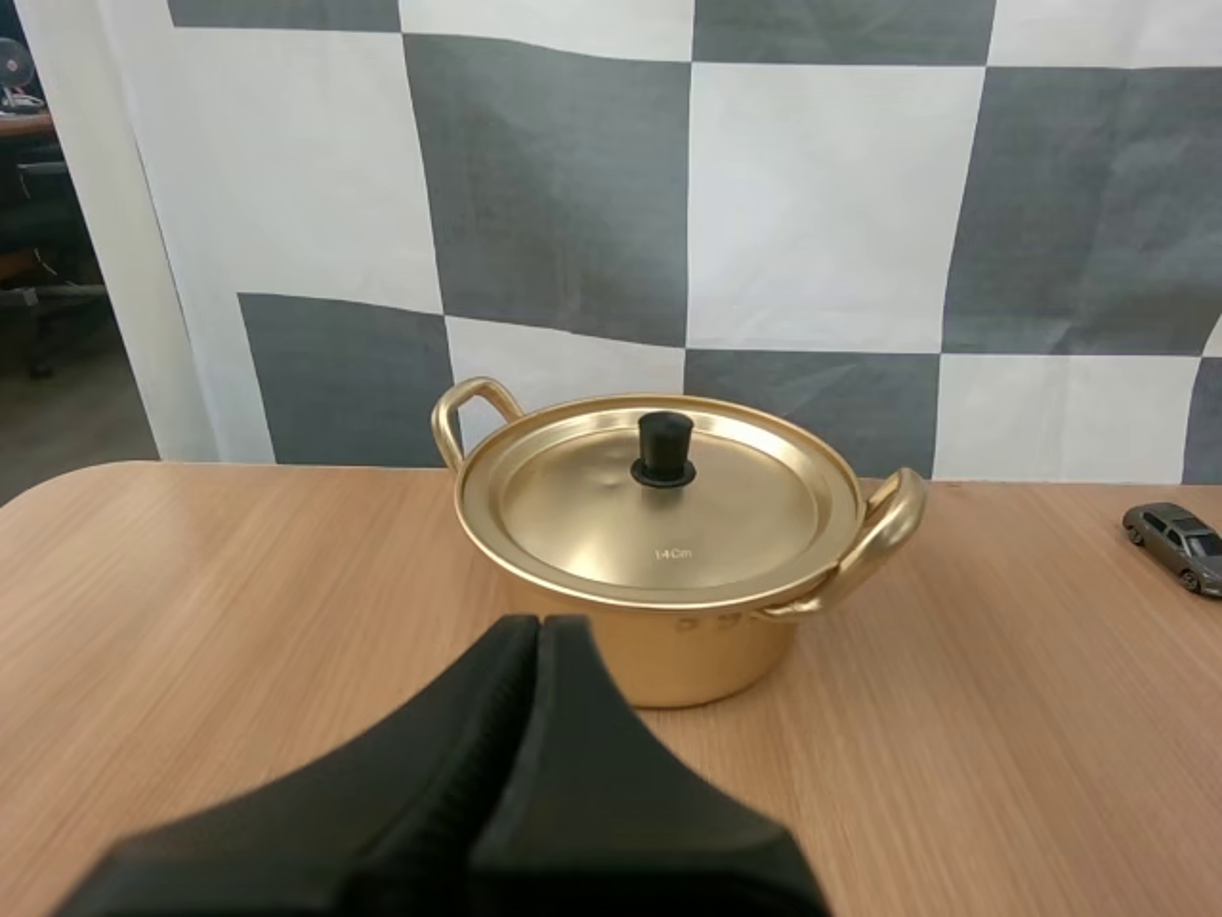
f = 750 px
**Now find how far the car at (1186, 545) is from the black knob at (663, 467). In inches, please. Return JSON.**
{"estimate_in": 10.9}

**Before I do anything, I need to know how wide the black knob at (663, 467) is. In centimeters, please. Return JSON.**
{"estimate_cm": 2.0}

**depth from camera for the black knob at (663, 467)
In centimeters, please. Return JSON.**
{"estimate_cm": 31.9}

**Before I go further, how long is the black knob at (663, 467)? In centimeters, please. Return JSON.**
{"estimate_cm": 3.2}

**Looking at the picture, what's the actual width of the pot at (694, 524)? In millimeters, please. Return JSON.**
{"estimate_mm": 152}

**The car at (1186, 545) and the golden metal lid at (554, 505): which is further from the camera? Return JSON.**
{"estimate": "car"}

